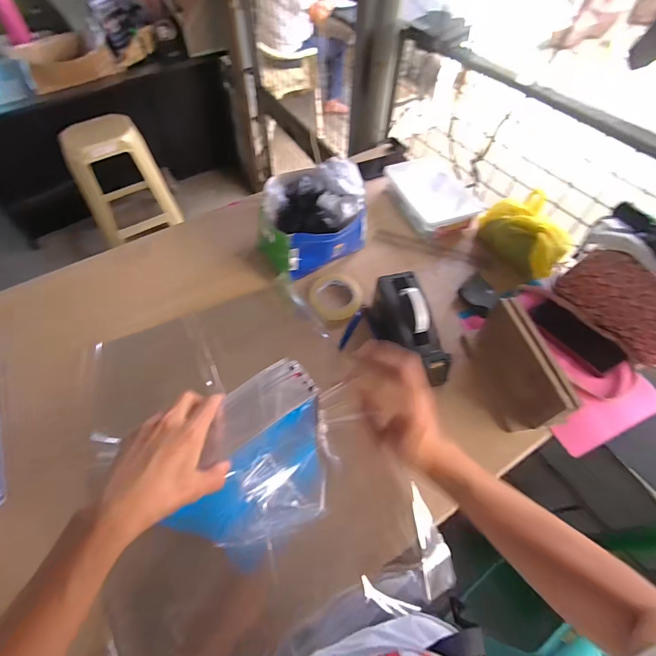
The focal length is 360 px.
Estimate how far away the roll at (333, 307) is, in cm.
76.5
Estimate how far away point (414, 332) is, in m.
0.611
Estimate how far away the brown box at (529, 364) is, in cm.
60.1
